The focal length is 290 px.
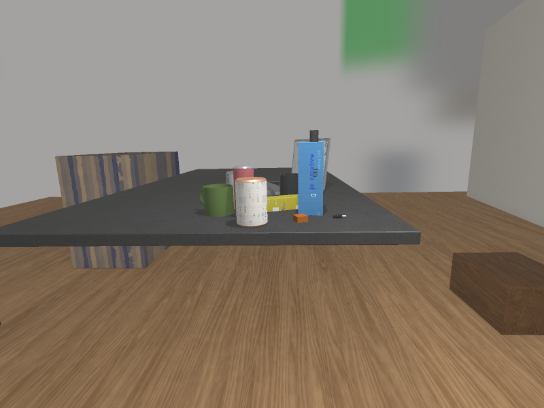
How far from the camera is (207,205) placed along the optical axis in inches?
31.20

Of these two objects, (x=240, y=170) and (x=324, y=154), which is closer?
(x=240, y=170)

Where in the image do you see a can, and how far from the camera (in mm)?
(251, 201), 665 mm

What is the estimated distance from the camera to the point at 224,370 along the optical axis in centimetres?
121.2

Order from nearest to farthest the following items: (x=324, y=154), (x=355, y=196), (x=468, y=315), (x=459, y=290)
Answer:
(x=355, y=196) → (x=324, y=154) → (x=468, y=315) → (x=459, y=290)

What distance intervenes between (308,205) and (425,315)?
1224mm

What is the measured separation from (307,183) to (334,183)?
664 millimetres

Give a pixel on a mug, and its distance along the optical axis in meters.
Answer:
(217, 200), 0.781 meters

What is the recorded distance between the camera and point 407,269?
2.13 m

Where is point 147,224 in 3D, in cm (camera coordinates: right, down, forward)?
(-30.7, 5.1, 72.5)

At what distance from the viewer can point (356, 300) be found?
1726 mm

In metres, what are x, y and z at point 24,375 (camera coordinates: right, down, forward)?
(-1.016, 0.704, 1.209)

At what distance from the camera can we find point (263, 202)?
2.230ft

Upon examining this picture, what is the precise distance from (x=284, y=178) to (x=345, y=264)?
1.52 meters

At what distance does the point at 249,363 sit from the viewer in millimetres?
1251

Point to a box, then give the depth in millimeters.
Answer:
(311, 178), 759 millimeters

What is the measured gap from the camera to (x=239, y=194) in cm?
67.1

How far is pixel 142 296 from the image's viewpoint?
1832 mm

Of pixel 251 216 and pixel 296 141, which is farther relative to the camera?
pixel 296 141

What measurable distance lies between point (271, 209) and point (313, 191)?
13.8 centimetres
